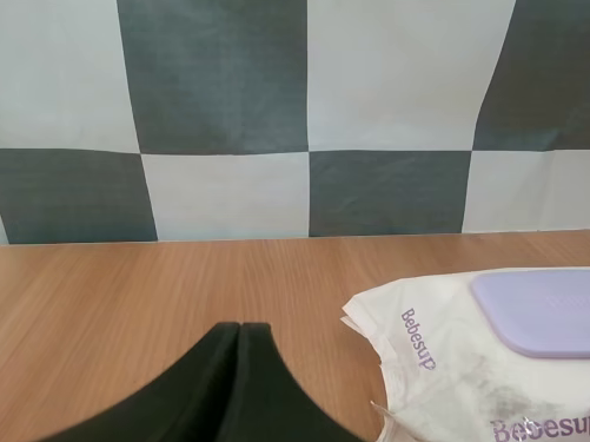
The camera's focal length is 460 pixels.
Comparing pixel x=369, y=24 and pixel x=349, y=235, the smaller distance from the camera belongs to pixel x=369, y=24.
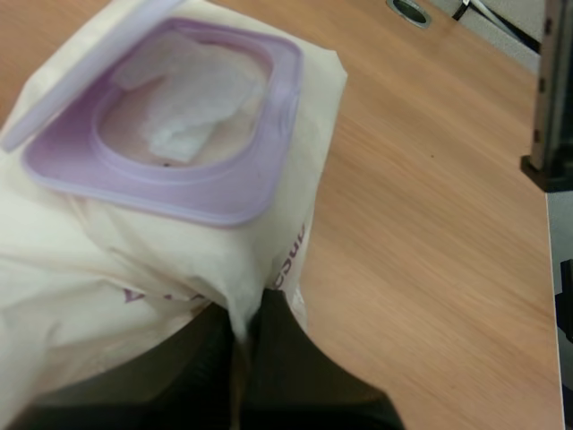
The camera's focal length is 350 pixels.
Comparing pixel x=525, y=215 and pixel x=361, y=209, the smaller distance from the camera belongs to pixel x=361, y=209.
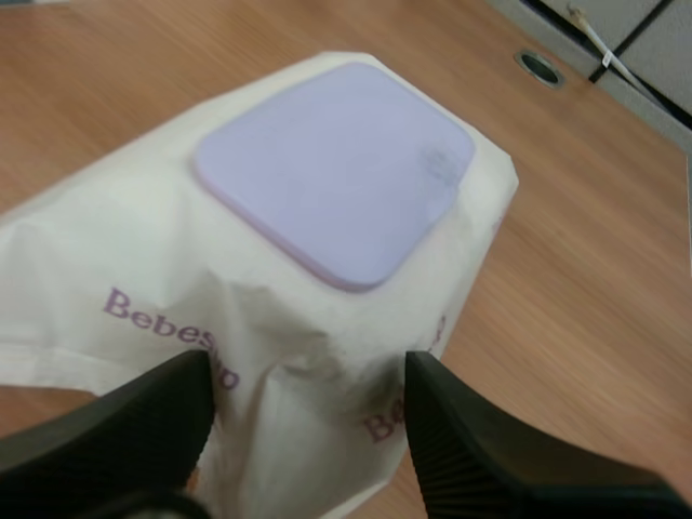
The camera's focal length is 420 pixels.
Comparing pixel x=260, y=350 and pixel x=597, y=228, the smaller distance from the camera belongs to pixel x=260, y=350.
